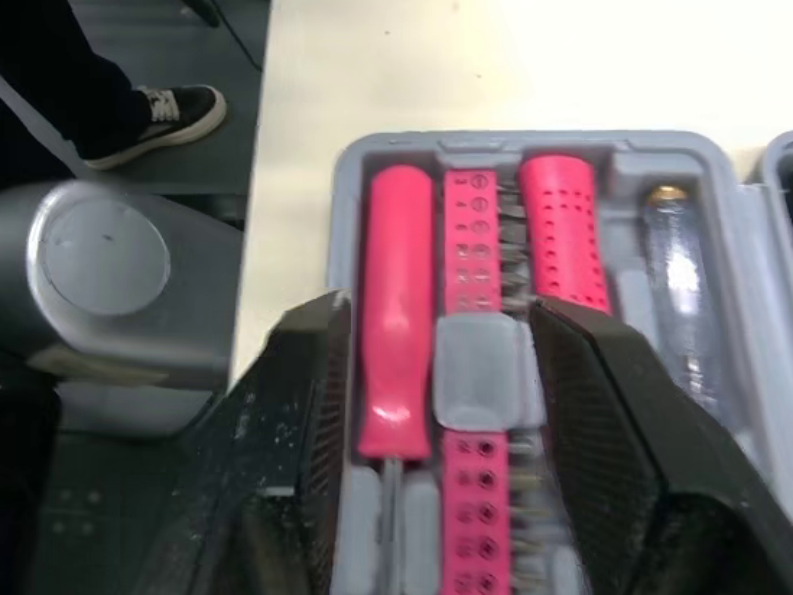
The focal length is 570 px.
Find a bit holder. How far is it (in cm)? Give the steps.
Position in the image: (474, 364)
Opposite edges: (483, 312), (489, 430)
Size in pixels = √((489 - 483)² + (430 - 312)²) = 118 px
Actual size ≈ 3.2 cm
Distance from the camera = focal length · actual size / size in pixels = 570 · 3.2 / 118 = 15.5 cm
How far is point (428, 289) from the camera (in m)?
0.163
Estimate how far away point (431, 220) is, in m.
0.171
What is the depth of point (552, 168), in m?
0.170
